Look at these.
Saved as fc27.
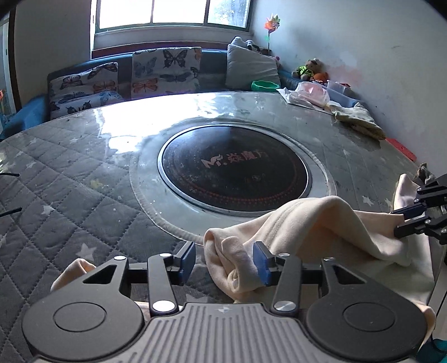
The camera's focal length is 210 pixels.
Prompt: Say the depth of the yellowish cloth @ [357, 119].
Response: 20.0 inches

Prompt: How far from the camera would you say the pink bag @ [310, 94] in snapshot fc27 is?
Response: 24.8 inches

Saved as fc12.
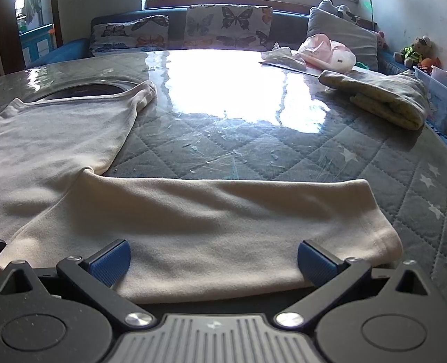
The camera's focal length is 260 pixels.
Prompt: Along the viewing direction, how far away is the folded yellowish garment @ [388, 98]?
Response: 12.0 inches

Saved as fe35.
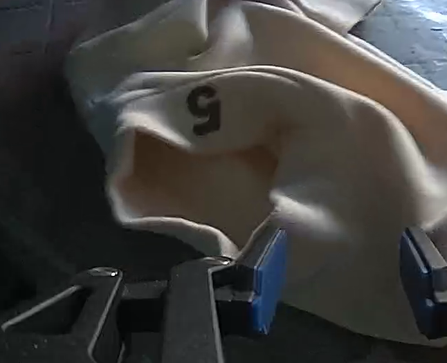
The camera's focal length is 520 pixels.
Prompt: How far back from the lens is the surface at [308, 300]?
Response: 7.0 inches

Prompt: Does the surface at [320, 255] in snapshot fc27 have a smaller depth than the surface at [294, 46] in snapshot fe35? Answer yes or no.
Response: Yes

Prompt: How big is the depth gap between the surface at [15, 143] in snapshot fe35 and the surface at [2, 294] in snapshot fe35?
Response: 1.9 inches

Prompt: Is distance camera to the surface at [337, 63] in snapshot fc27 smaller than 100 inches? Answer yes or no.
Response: Yes

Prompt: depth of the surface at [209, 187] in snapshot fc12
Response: 7.2 inches

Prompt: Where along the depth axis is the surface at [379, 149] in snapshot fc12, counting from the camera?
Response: 10.2 inches

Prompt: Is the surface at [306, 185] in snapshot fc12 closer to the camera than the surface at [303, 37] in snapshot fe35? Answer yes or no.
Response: Yes

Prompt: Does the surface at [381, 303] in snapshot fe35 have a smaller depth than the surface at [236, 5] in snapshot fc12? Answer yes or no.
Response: Yes

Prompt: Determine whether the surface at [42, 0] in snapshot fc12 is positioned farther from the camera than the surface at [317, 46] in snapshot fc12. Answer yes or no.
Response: Yes

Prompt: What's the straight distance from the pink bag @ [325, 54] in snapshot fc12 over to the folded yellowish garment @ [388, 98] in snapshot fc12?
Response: 8.6 inches

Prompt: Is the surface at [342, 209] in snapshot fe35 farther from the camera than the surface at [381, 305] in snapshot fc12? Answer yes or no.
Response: Yes

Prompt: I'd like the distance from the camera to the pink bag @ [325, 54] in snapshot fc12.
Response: 18.3 inches

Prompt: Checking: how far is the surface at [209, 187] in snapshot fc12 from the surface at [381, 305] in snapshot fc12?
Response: 5.6 inches

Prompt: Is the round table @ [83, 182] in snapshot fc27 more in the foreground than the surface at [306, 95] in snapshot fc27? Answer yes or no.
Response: Yes

